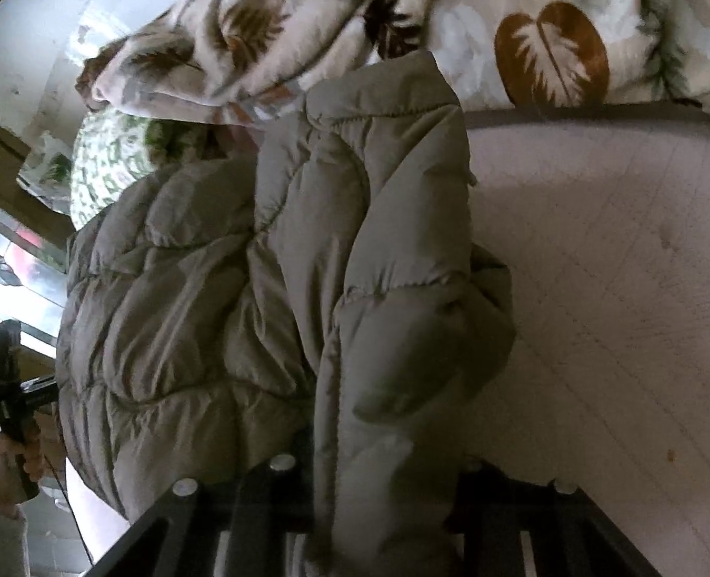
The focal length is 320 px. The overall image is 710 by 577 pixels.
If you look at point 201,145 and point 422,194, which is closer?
point 422,194

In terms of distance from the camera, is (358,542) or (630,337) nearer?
(358,542)

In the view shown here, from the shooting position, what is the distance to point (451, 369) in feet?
0.289

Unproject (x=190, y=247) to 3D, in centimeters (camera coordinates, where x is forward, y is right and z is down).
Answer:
(16.2, -9.1, -2.4)

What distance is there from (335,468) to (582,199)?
26.0 cm

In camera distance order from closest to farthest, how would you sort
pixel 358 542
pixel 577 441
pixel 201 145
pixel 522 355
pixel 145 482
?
pixel 358 542, pixel 145 482, pixel 577 441, pixel 522 355, pixel 201 145

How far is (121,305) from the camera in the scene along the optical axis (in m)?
0.142

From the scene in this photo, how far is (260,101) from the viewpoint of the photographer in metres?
0.313

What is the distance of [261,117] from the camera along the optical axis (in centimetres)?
32.3

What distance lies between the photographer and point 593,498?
118 millimetres

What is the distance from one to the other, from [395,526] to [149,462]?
101mm

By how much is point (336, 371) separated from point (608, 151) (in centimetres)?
30.9

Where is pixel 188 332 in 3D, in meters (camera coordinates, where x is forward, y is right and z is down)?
(0.126, -0.072, 0.018)

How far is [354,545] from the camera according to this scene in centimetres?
6.5

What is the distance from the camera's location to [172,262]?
0.508 ft

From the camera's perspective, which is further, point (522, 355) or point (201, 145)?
point (201, 145)

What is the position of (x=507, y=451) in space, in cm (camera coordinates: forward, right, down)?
(16.0, 9.1, 9.6)

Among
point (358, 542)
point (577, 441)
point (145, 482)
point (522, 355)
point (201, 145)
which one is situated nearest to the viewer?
point (358, 542)

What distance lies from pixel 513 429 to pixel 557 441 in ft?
0.097

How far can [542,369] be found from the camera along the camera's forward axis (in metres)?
0.173

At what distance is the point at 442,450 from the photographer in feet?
0.255

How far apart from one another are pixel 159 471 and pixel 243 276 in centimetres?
9.8

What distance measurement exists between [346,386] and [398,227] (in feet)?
0.182
